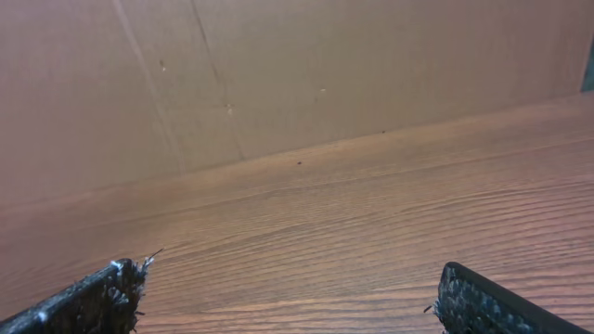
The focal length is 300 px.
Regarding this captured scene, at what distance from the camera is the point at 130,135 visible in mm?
648

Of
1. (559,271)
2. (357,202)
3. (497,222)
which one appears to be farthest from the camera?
(357,202)

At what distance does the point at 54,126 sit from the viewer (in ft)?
2.12

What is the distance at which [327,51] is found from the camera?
551 millimetres

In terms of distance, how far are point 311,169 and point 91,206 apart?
47.8cm

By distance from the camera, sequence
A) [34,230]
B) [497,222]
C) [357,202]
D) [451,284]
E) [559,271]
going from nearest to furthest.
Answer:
[451,284] < [559,271] < [497,222] < [357,202] < [34,230]

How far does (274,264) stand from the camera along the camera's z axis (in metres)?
0.35

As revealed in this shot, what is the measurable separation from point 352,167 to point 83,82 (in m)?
0.56

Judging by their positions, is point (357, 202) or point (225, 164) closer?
point (357, 202)

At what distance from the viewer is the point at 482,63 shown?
545 millimetres

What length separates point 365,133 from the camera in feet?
2.02

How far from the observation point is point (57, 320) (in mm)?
60

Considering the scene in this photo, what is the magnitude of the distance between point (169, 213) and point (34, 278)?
20.5 cm

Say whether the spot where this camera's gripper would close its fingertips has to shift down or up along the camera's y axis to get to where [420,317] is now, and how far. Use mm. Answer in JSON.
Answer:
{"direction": "down", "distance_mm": 95}

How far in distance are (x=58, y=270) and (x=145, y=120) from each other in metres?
0.31

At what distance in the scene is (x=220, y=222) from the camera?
1.512ft

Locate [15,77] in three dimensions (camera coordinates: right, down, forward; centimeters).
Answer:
(-56.3, -17.8, 60.4)

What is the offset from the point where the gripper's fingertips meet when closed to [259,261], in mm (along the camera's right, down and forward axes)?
(-42, 81, 270)

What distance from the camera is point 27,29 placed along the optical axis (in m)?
0.56

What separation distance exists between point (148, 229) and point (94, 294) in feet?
1.54

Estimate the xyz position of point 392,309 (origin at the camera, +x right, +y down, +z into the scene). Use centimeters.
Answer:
(8.8, 12.9, 26.9)

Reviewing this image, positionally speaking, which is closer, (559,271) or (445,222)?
(559,271)

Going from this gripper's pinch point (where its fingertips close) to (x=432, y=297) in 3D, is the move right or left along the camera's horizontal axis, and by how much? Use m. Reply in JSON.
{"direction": "right", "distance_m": 0.125}

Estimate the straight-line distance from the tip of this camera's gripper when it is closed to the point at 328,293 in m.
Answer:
0.23

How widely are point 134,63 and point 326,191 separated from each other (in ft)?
1.46

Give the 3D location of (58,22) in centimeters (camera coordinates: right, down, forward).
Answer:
(-43.6, -26.5, 55.4)

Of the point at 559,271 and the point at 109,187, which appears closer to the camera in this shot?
the point at 559,271
